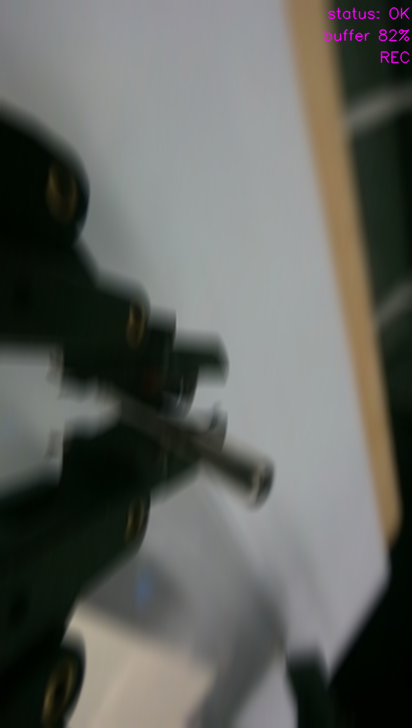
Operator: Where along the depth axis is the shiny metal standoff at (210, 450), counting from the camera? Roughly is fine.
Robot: around 0.07 m
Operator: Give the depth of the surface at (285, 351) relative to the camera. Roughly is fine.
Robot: around 0.28 m
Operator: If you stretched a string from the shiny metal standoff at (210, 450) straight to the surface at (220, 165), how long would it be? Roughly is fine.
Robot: around 0.19 m
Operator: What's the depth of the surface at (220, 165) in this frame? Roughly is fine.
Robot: around 0.21 m
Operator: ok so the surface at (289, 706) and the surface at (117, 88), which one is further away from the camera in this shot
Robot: the surface at (289, 706)
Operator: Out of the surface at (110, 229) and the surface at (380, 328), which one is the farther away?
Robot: the surface at (380, 328)
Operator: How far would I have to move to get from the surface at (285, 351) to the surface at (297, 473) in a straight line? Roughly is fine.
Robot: around 0.12 m
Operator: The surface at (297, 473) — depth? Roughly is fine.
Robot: around 0.33 m
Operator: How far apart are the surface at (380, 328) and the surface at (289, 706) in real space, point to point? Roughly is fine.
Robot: around 1.51 m
